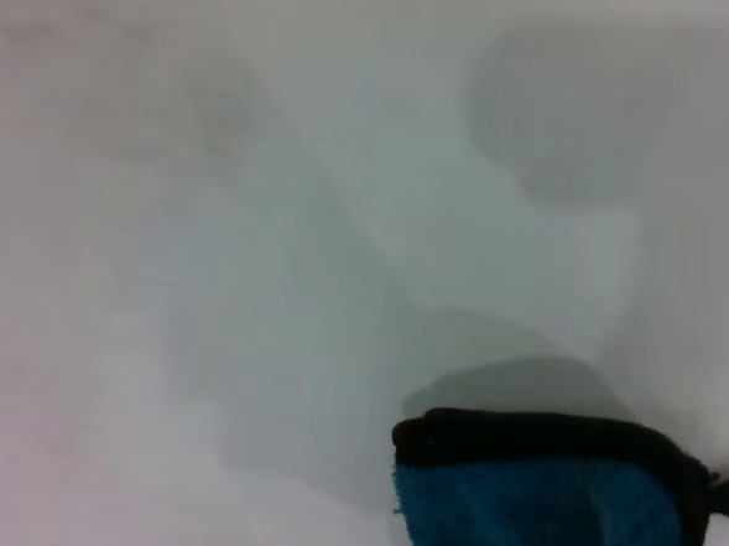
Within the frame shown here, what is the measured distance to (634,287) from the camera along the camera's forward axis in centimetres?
21.2

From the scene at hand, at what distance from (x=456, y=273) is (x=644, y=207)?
5.5 cm

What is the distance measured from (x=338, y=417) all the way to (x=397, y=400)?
18 millimetres

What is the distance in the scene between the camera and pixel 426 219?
21.1 centimetres

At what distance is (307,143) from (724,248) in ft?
0.40

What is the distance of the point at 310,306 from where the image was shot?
0.706 ft

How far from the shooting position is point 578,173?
208 mm

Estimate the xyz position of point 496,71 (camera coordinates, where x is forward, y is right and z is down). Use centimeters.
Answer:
(20.5, 3.6, -5.5)

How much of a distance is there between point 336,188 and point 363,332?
42 millimetres

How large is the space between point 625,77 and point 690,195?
1.47 inches

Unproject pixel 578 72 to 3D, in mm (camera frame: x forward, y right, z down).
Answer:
(205, 58, -55)

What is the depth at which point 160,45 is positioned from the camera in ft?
0.68

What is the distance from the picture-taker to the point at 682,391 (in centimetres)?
21.5

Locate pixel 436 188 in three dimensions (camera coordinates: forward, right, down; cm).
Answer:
(20.9, 2.0, -2.4)

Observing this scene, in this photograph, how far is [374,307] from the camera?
0.21 m

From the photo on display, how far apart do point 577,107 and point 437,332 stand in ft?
0.24

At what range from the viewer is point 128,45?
0.21 meters

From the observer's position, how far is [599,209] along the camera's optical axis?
0.686 feet
